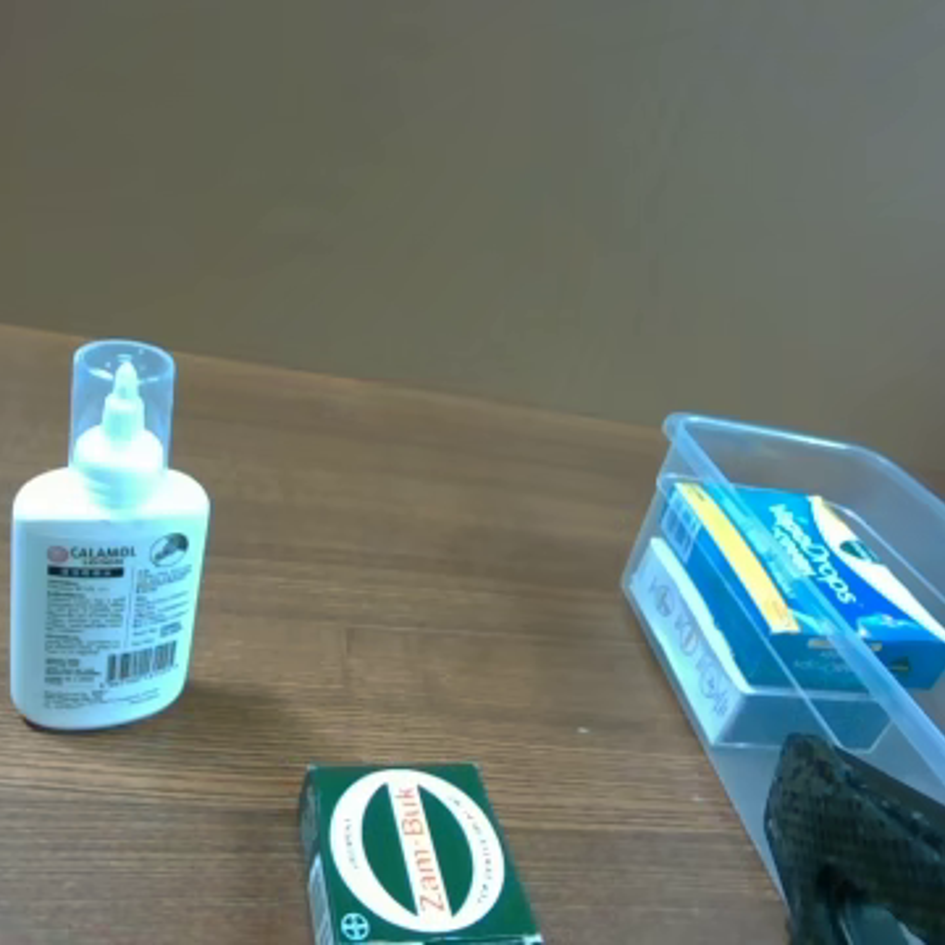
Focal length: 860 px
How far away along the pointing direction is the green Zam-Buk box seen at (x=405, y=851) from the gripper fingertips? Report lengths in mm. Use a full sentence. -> Measured along the approach axis, the fingertips are short of the green Zam-Buk box seen at (x=405, y=851) by 114 millimetres.
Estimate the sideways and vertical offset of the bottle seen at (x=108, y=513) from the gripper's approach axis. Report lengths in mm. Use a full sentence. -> The in-plane displacement from the gripper axis to the bottle seen at (x=108, y=513) amounts to 78 millimetres left and 54 millimetres down.
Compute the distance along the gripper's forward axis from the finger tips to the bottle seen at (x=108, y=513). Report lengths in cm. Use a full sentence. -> The gripper's remaining advance to be level with the bottle seen at (x=108, y=513) is 15.9 centimetres.
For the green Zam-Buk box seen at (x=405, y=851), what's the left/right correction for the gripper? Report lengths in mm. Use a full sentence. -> Measured left/right from the fingertips, the green Zam-Buk box seen at (x=405, y=851) sits 14 millimetres right.
